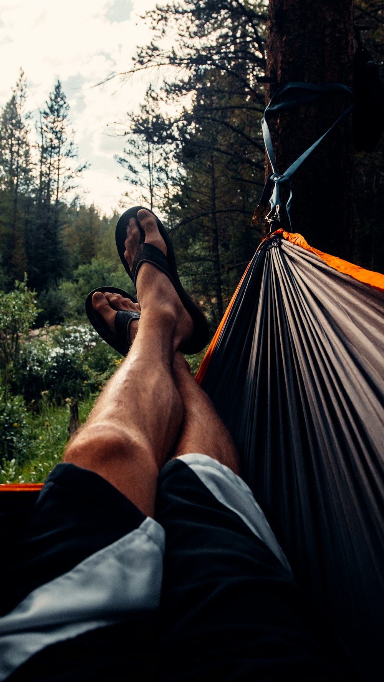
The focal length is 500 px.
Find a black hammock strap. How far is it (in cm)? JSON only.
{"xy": [277, 106], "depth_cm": 170.4}
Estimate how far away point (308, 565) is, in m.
0.895
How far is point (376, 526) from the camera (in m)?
0.856
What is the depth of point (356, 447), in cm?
93.7
